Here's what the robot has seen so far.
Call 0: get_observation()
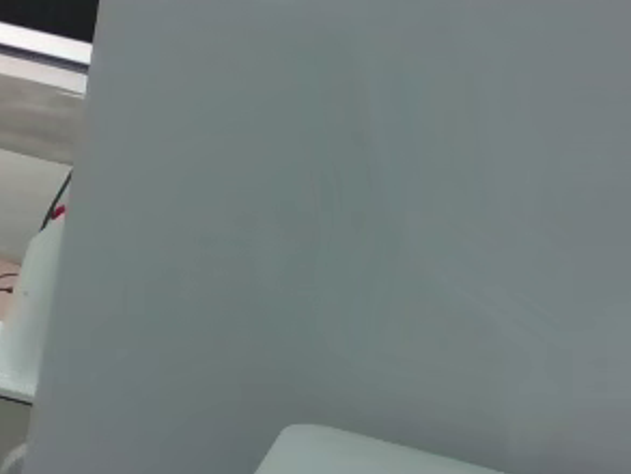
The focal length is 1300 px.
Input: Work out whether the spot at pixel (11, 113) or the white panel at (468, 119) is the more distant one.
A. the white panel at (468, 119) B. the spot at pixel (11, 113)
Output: B. the spot at pixel (11, 113)
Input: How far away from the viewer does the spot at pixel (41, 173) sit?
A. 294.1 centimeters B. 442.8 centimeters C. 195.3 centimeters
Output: B. 442.8 centimeters
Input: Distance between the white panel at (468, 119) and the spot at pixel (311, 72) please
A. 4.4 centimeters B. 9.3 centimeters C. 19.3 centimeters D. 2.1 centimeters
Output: B. 9.3 centimeters
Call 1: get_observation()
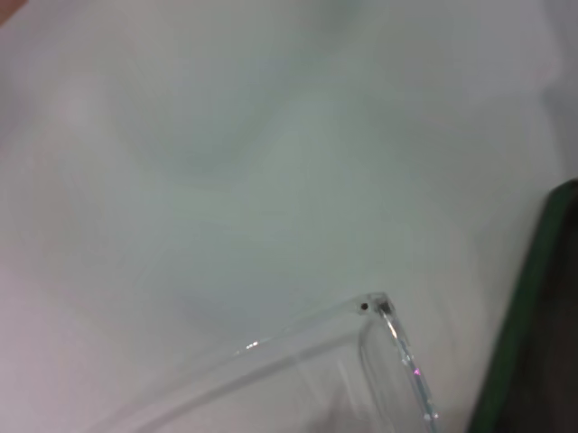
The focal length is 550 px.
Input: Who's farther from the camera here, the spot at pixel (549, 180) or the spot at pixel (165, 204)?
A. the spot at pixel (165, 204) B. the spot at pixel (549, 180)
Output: B. the spot at pixel (549, 180)
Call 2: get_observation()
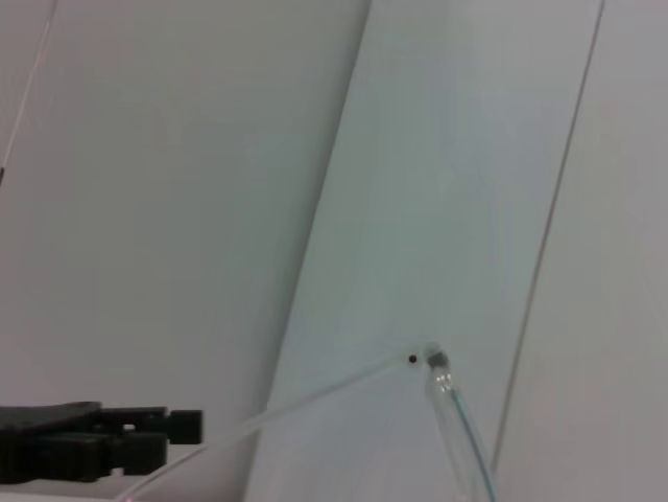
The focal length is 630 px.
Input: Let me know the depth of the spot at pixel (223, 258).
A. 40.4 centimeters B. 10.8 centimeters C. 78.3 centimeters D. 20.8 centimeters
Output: C. 78.3 centimeters
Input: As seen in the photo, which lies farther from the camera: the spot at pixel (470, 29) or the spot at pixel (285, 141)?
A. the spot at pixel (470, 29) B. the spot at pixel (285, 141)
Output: B. the spot at pixel (285, 141)
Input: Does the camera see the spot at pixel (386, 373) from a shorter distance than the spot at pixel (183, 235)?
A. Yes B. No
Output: A. Yes
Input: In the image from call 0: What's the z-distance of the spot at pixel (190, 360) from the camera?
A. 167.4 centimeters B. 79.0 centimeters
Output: B. 79.0 centimeters
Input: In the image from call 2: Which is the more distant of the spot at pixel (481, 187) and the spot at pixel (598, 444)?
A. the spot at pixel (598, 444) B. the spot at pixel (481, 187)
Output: B. the spot at pixel (481, 187)
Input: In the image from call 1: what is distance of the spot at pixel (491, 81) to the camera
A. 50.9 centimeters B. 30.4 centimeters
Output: B. 30.4 centimeters
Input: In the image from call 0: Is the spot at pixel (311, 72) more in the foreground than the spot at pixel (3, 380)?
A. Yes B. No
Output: A. Yes
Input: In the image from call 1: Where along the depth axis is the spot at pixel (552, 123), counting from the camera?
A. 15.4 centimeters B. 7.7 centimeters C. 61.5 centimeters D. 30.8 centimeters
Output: D. 30.8 centimeters
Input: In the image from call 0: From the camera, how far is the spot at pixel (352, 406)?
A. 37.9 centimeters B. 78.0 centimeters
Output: B. 78.0 centimeters
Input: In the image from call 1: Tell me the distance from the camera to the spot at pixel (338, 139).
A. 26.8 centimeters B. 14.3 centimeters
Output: A. 26.8 centimeters
